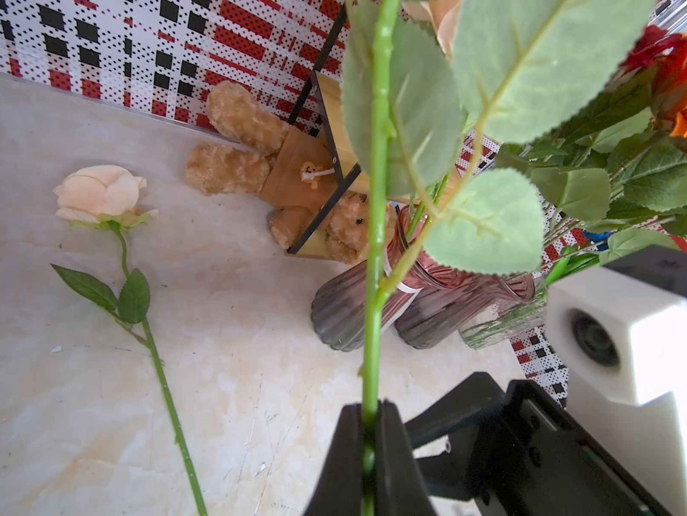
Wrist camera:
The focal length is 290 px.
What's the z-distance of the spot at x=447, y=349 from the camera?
about 0.558m
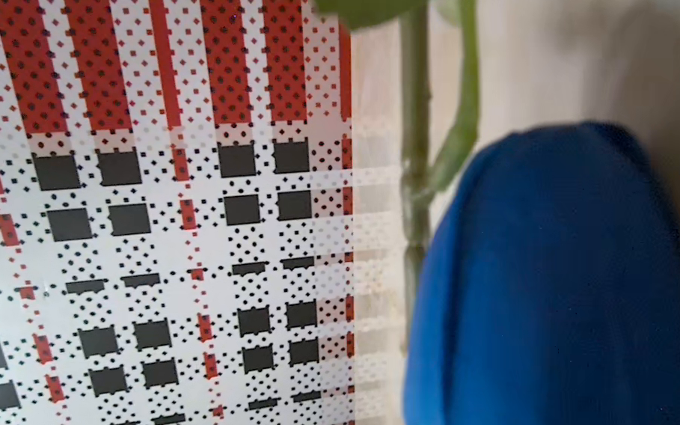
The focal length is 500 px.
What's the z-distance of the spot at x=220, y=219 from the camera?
about 0.339m
